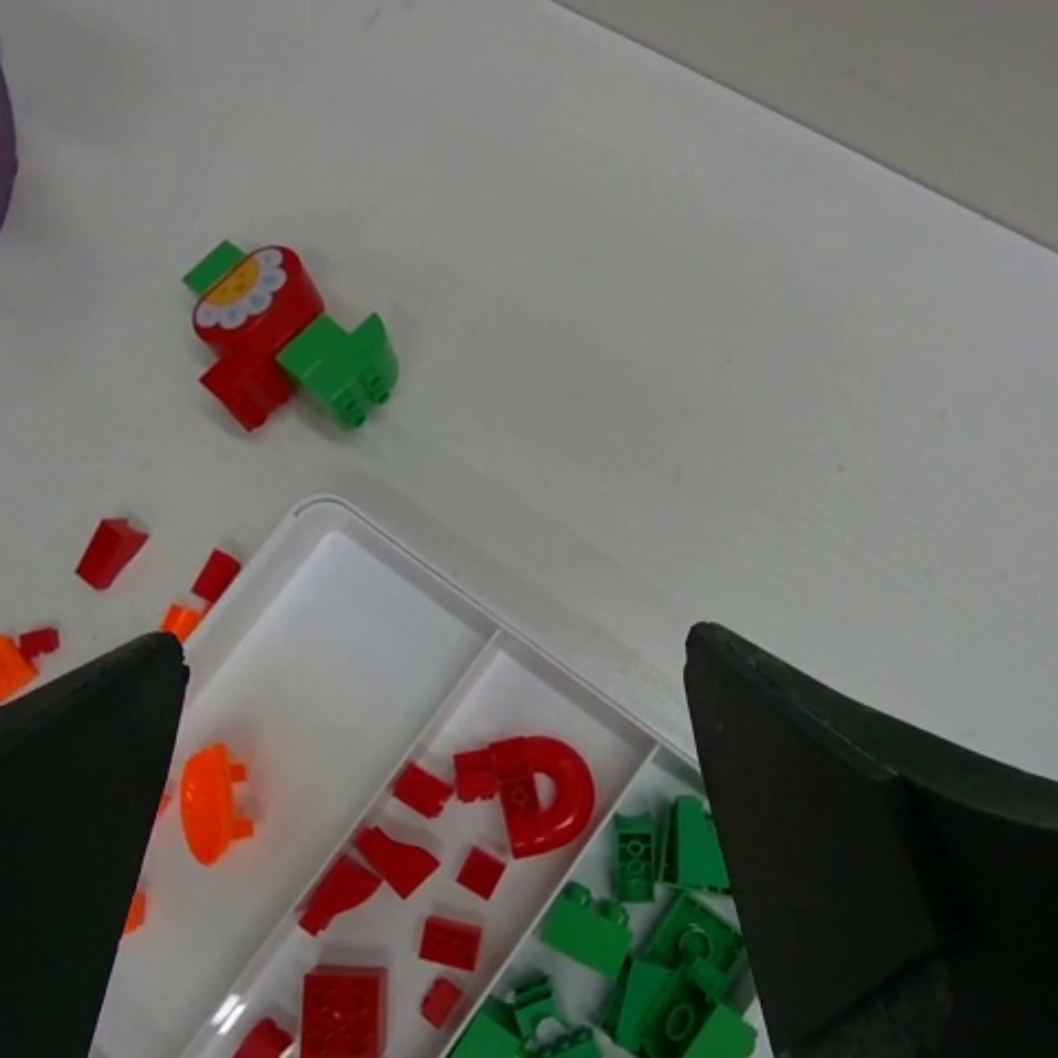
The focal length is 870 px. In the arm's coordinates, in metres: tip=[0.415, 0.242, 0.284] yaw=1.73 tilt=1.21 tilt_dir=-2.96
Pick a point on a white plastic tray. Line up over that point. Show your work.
White plastic tray: at (349, 666)
Spot straight below the gripper: (489, 760)
Offset right in the picture ≈ -0.064 m
Offset up in the picture ≈ 0.044 m
Picture right, in the arm's axes = (cos(yaw), sin(yaw)) = (cos(1.73), sin(1.73)) = (-0.159, 0.987)
Picture up, in the arm's axes = (-sin(yaw), cos(yaw)) = (-0.987, -0.159)
Move = offset right × picture right + offset up × picture up = -0.064 × (-0.159, 0.987) + 0.044 × (-0.987, -0.159) = (-0.033, -0.070) m
Goal = tip + move = (0.415, 0.242) + (-0.033, -0.070) = (0.382, 0.172) m
Distance to move = √((-0.033)² + (-0.070)²) = 0.077 m
Lined up before the move (within 0.02 m)? 0.077 ≥ 0.02, so no
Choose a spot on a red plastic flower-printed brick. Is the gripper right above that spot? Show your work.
Red plastic flower-printed brick: at (342, 997)
Spot straight below the gripper: (489, 760)
Offset right in the picture ≈ -0.060 m
Offset up in the picture ≈ -0.093 m
Picture right, in the arm's axes = (cos(yaw), sin(yaw)) = (cos(1.73), sin(1.73)) = (-0.159, 0.987)
Picture up, in the arm's axes = (-sin(yaw), cos(yaw)) = (-0.987, -0.159)
Move = offset right × picture right + offset up × picture up = -0.060 × (-0.159, 0.987) + (-0.093) × (-0.987, -0.159) = (0.101, -0.044) m
Goal = tip + move = (0.415, 0.242) + (0.101, -0.044) = (0.516, 0.198) m
Distance to move = √(0.101² + (-0.044)²) = 0.110 m
Lined up (within 0.02 m)? 0.110 ≥ 0.02, so no
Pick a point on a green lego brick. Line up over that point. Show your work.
Green lego brick: at (587, 931)
Spot straight below the gripper: (489, 760)
Offset right in the picture ≈ 0.037 m
Offset up in the picture ≈ -0.066 m
Picture right, in the arm's axes = (cos(yaw), sin(yaw)) = (cos(1.73), sin(1.73)) = (-0.159, 0.987)
Picture up, in the arm's axes = (-sin(yaw), cos(yaw)) = (-0.987, -0.159)
Move = offset right × picture right + offset up × picture up = 0.037 × (-0.159, 0.987) + (-0.066) × (-0.987, -0.159) = (0.059, 0.047) m
Goal = tip + move = (0.415, 0.242) + (0.059, 0.047) = (0.474, 0.289) m
Distance to move = √(0.059² + 0.047²) = 0.075 m
Lined up before the move (within 0.02 m)? 0.075 ≥ 0.02, so no
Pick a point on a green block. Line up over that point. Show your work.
Green block: at (349, 373)
Spot straight below the gripper: (489, 760)
Offset right in the picture ≈ -0.059 m
Offset up in the picture ≈ 0.168 m
Picture right, in the arm's axes = (cos(yaw), sin(yaw)) = (cos(1.73), sin(1.73)) = (-0.159, 0.987)
Picture up, in the arm's axes = (-sin(yaw), cos(yaw)) = (-0.987, -0.159)
Move = offset right × picture right + offset up × picture up = -0.059 × (-0.159, 0.987) + 0.168 × (-0.987, -0.159) = (-0.156, -0.085) m
Goal = tip + move = (0.415, 0.242) + (-0.156, -0.085) = (0.259, 0.157) m
Distance to move = √((-0.156)² + (-0.085)²) = 0.178 m
Lined up before the move (within 0.02 m)? 0.178 ≥ 0.02, so no
